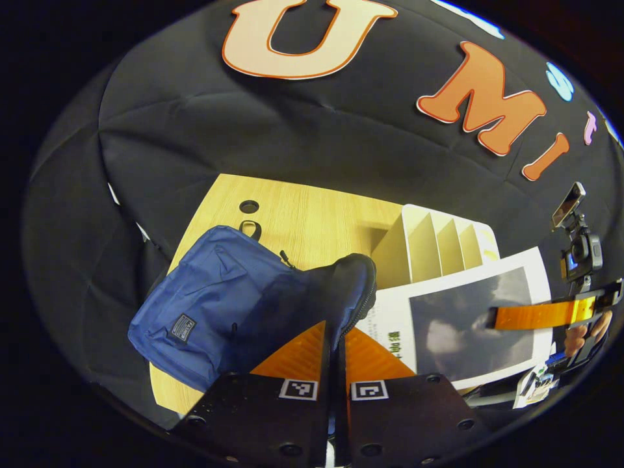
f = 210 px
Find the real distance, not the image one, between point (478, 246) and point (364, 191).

412 millimeters

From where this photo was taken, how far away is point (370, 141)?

466 millimeters

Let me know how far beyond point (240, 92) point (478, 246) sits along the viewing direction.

95 millimeters

